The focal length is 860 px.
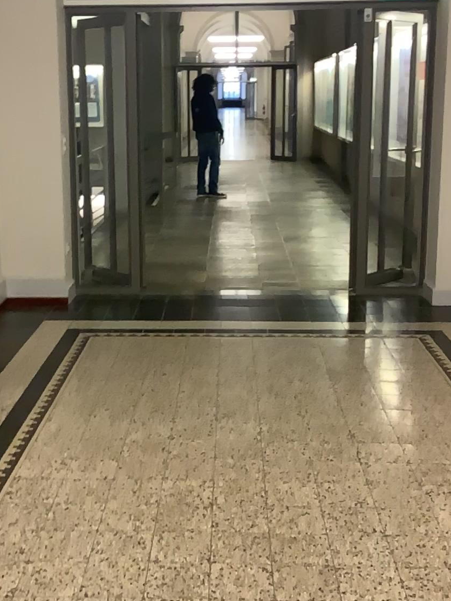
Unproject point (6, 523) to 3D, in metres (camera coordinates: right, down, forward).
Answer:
(-0.78, 0.79, 3.11)

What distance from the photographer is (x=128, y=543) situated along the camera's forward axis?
2988 mm

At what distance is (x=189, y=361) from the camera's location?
193 inches

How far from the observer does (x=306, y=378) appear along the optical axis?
4.65 metres

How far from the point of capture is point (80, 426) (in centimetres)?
397

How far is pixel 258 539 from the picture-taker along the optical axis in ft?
9.91

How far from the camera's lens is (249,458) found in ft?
12.0

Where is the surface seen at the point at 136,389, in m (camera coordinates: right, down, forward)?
(-0.46, 0.46, 4.46)

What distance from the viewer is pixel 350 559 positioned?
9.54 ft

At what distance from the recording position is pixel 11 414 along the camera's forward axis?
13.4 ft

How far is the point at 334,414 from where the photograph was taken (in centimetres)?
415
